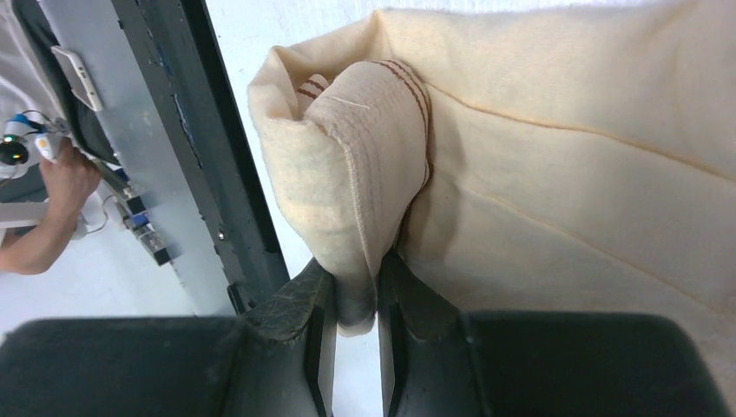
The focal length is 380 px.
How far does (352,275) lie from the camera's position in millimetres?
110

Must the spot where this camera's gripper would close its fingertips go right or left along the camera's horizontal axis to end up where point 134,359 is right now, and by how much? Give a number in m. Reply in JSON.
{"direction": "left", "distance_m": 0.016}

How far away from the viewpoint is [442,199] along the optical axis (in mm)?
116

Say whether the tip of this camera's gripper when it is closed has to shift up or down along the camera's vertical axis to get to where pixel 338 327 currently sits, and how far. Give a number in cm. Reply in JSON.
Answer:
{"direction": "down", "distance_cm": 2.3}

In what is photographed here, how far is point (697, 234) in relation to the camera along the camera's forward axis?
0.246ft

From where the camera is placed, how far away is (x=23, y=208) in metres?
0.861

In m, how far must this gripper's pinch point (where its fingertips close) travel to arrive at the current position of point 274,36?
0.097

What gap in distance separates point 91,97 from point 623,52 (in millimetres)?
654

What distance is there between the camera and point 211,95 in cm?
23.9

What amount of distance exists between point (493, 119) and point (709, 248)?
52 millimetres

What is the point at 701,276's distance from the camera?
0.078m

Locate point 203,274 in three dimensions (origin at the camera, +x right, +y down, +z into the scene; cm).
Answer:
(-24.1, 10.0, 55.9)

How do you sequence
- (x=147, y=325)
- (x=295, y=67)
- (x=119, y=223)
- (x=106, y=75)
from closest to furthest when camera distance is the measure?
(x=147, y=325) → (x=295, y=67) → (x=106, y=75) → (x=119, y=223)

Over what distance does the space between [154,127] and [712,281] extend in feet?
1.388

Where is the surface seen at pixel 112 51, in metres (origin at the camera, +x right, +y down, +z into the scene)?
(-0.251, -0.155, 0.370)

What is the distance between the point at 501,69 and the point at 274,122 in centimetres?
5.4

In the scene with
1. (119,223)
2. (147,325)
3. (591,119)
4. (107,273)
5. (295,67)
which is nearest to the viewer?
(147,325)

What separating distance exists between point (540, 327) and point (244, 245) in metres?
0.316

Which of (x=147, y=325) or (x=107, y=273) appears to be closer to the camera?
(x=147, y=325)

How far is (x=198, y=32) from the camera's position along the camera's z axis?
0.220m

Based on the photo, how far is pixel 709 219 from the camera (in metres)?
0.073

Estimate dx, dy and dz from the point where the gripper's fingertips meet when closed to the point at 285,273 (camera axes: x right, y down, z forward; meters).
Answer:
(-0.061, 0.034, 0.153)

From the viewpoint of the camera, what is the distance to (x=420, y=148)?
103mm

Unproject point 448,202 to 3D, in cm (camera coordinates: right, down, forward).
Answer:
(2.5, -0.2, 11.5)

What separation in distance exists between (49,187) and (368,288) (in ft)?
3.360

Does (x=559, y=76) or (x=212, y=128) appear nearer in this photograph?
(x=559, y=76)

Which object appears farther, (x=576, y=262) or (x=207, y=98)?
(x=207, y=98)
